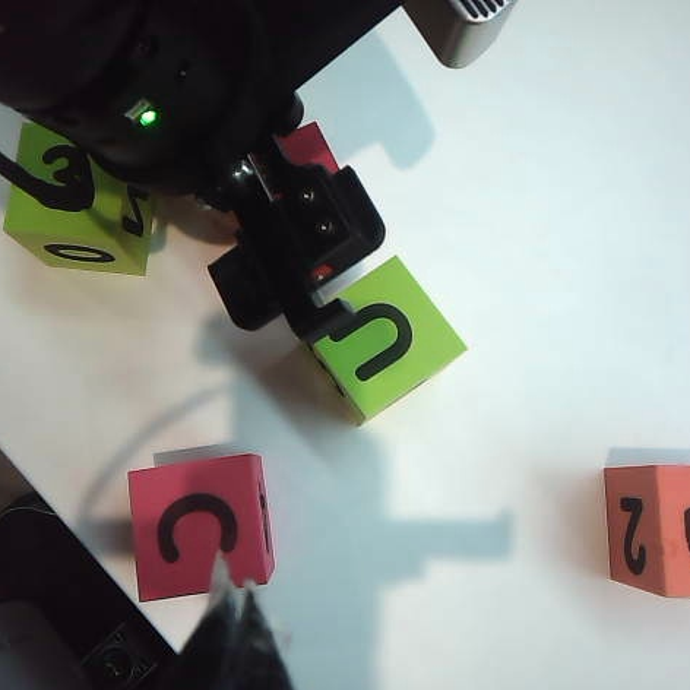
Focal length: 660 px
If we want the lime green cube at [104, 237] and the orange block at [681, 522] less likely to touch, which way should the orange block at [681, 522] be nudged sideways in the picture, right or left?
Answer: right
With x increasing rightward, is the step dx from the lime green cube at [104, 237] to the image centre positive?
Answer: yes
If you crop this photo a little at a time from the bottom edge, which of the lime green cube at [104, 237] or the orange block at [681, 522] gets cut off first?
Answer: the orange block
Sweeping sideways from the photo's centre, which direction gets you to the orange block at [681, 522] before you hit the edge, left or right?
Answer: right
